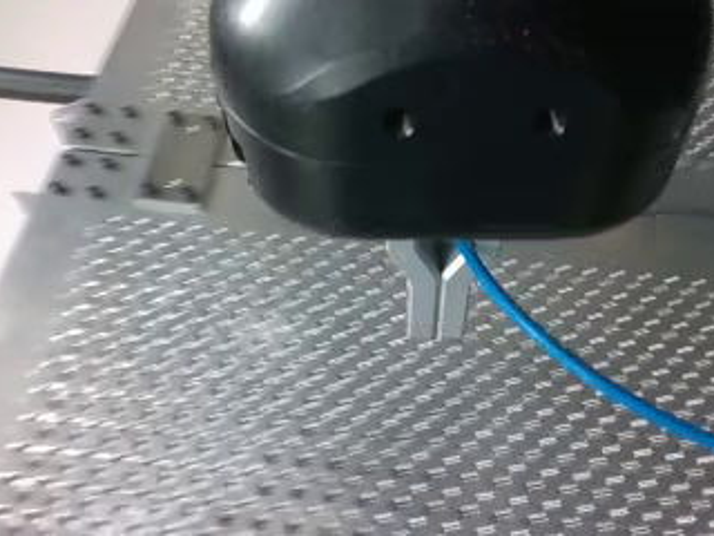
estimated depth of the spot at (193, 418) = 432 mm
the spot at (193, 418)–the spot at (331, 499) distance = 103 mm
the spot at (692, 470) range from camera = 409 mm
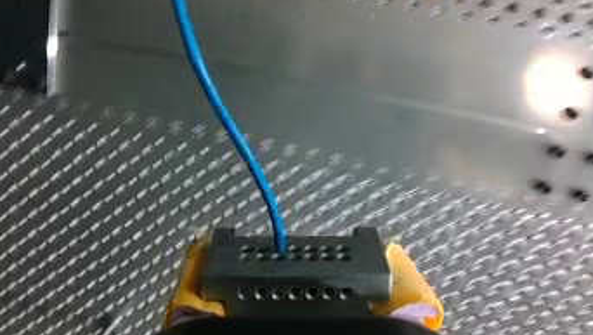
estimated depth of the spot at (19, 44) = 432 mm
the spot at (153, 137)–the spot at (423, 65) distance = 230 mm
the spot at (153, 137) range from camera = 447 mm
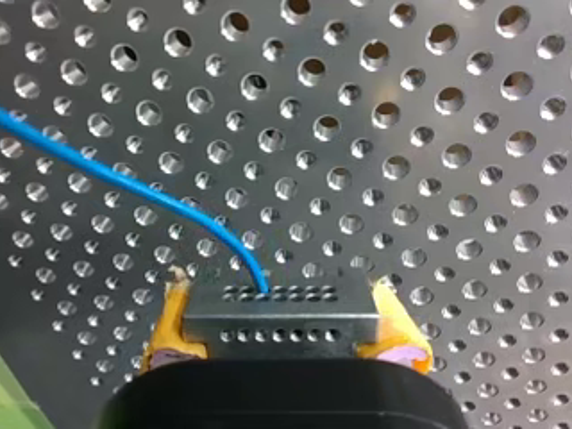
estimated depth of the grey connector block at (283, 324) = 112 mm
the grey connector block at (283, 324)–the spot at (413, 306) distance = 126 mm
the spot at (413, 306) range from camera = 225 mm
